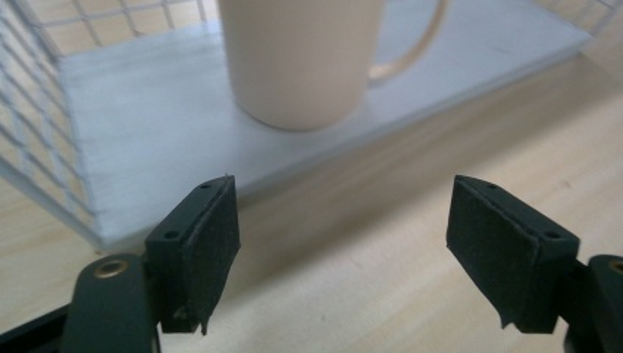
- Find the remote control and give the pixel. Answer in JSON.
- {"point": null}
- Report the point-to-point distance between the cream mug located at column 300, row 61 and pixel column 404, row 218. (Unit: centimetres) Answer in JSON.
- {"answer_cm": 10.1}
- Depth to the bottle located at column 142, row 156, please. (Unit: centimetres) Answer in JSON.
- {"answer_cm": null}
